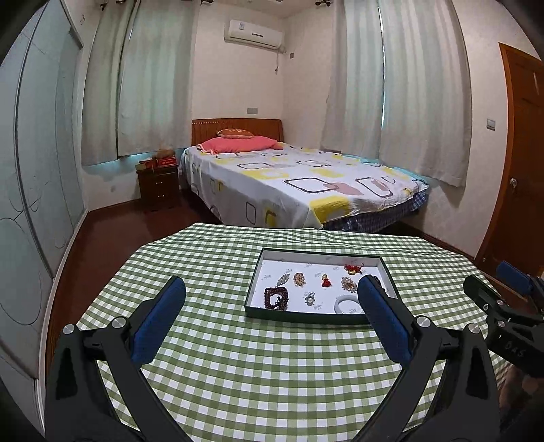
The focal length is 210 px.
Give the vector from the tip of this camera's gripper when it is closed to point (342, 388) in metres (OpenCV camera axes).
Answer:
(0.112, 0.233, 0.108)

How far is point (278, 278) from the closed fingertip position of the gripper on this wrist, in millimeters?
377

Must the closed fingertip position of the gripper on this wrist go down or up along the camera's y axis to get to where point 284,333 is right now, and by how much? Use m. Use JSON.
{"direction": "down", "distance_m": 0.177}

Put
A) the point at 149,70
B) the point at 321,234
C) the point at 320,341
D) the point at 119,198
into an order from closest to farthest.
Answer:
the point at 320,341, the point at 321,234, the point at 149,70, the point at 119,198

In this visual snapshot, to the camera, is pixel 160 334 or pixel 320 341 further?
pixel 320 341

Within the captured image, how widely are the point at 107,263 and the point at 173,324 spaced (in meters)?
1.348

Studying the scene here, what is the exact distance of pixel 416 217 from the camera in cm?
163.5

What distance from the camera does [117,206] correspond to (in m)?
2.020

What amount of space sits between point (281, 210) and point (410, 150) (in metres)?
1.423

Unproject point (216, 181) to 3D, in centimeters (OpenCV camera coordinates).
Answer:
(-39.4, -26.8, 143.8)

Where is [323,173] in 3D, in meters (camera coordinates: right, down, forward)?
(0.325, -0.292, 1.278)

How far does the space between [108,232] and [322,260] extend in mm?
1994

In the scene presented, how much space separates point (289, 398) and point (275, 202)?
0.764 metres

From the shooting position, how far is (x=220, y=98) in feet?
7.647

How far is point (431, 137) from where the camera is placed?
49.91 inches

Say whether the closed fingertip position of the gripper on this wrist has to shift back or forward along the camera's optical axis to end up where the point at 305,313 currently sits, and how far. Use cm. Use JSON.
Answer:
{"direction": "forward", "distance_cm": 22.4}

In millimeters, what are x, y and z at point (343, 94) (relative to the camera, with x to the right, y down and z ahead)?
(769, -1360, 1889)

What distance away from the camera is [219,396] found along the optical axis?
22.6 cm

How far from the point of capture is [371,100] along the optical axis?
5.346 ft

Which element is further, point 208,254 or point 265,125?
point 265,125

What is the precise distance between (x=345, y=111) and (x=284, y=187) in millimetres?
1553

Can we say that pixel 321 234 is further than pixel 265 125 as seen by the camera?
No

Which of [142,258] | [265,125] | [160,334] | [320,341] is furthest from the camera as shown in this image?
[265,125]

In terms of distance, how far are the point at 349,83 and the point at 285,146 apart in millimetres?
1232

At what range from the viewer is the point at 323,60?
6.579ft

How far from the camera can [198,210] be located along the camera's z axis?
6.860 ft

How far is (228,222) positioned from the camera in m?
1.392
